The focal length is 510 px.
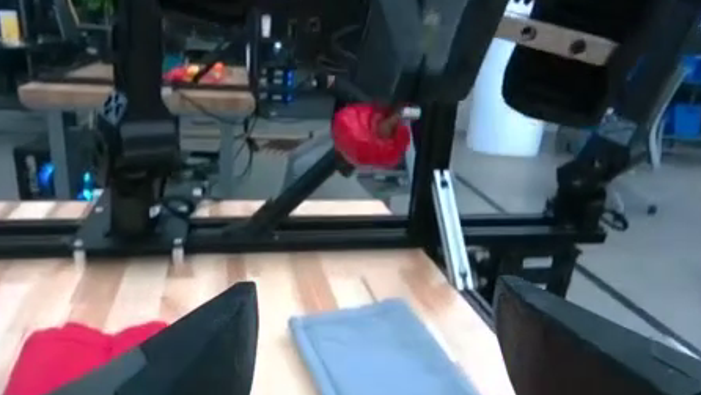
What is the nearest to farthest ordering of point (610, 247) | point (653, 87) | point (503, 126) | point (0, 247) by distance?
point (0, 247) → point (653, 87) → point (610, 247) → point (503, 126)

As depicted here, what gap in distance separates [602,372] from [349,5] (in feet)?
0.46

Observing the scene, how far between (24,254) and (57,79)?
1477mm

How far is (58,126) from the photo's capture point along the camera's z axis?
1682 mm

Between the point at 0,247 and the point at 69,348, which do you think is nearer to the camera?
the point at 69,348

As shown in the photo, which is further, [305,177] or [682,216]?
[682,216]

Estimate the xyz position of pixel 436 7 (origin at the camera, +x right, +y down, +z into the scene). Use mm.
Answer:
(23, -52, 142)

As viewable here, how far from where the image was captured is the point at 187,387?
0.217 ft

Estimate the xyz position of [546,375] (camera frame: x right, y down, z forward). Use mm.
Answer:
(33, 30, 86)

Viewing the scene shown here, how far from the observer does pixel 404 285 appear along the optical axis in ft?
1.89

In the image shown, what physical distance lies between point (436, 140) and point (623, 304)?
2155 millimetres

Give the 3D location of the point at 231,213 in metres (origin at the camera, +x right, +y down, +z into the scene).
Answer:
(-0.170, 0.023, 0.718)

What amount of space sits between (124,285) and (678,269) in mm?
3046

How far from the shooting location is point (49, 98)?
5.279 ft

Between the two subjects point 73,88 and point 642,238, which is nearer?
point 73,88

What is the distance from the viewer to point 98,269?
0.55 m

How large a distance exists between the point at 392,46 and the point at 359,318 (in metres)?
0.38

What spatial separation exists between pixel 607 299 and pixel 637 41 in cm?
250.0

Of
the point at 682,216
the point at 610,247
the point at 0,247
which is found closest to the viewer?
the point at 0,247

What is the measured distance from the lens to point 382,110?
138mm

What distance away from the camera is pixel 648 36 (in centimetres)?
19.5

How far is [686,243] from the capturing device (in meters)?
3.19

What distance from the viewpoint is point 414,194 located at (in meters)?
0.66
